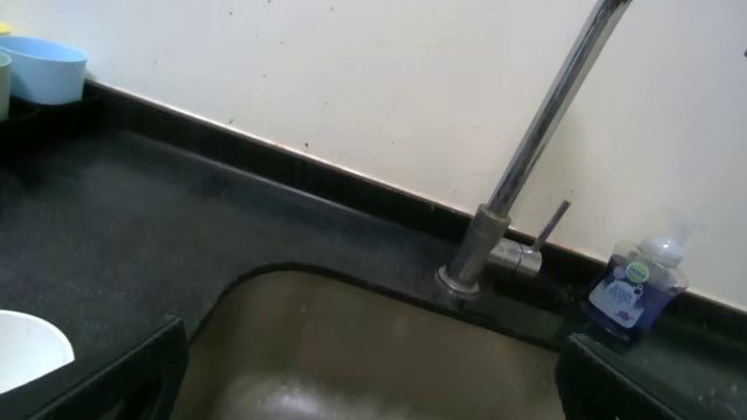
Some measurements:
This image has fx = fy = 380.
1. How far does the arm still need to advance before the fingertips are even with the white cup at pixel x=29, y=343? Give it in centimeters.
9.5 cm
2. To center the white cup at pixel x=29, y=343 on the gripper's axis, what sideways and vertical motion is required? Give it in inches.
left by 8.4 in, down by 4.1 in
